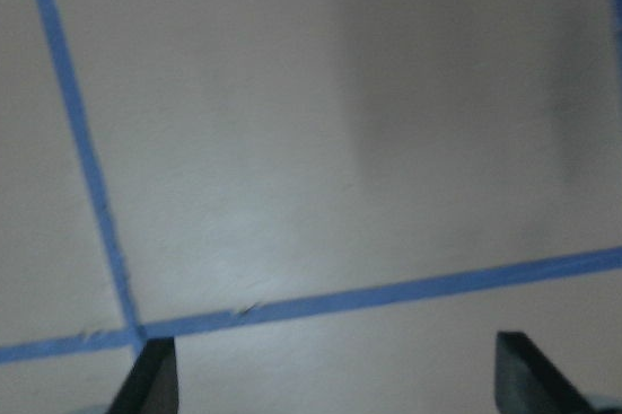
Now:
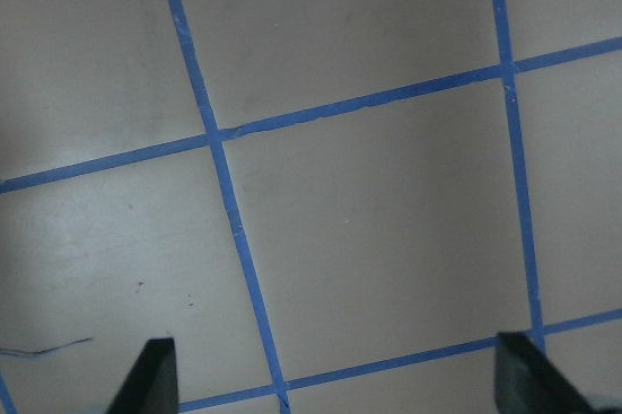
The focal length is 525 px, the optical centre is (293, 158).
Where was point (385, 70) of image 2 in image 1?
out of view
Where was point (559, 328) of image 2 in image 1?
out of view
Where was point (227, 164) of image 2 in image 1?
out of view
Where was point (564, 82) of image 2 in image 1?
out of view
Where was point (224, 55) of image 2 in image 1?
out of view
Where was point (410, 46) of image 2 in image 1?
out of view
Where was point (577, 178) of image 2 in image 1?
out of view
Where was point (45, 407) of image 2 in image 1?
out of view
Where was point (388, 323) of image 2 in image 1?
out of view
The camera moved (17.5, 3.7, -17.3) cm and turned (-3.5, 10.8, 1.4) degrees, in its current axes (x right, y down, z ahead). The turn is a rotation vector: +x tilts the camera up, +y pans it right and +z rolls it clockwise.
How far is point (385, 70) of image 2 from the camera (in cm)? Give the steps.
Same point in image 1: out of view, so can't triangulate
Depth ~ 41.3 cm
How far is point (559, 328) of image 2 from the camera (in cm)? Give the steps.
Same point in image 1: out of view, so can't triangulate
Depth ~ 47.5 cm
